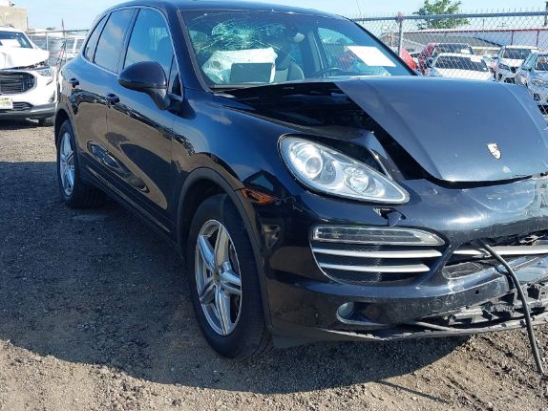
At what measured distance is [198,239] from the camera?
11.1ft

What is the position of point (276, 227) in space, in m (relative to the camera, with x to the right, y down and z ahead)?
(0.01, 0.09, 2.72)

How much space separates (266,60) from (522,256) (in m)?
1.94

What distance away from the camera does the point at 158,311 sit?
12.7 feet

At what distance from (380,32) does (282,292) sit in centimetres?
767

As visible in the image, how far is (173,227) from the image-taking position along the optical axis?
146 inches

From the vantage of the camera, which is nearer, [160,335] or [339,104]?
[339,104]

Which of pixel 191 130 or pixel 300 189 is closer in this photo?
pixel 300 189

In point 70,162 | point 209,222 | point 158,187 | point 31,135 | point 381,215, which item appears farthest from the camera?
point 31,135

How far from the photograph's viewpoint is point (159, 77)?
11.8ft

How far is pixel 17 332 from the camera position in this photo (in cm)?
359

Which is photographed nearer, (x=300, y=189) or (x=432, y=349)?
(x=300, y=189)

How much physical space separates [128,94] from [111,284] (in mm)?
1249

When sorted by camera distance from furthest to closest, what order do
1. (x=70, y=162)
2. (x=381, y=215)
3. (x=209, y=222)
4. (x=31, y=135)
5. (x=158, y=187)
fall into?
1. (x=31, y=135)
2. (x=70, y=162)
3. (x=158, y=187)
4. (x=209, y=222)
5. (x=381, y=215)

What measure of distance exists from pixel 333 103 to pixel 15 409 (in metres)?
1.96

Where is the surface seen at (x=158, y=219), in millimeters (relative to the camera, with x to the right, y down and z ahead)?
(-690, 82, 3919)

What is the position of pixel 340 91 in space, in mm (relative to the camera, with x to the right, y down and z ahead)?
(314, -541, 3076)

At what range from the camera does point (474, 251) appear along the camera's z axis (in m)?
2.70

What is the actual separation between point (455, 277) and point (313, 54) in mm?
2056

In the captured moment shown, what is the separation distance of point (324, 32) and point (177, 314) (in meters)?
2.09

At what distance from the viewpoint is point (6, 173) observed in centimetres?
741

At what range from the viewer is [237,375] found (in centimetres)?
319

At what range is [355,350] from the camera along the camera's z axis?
345 cm
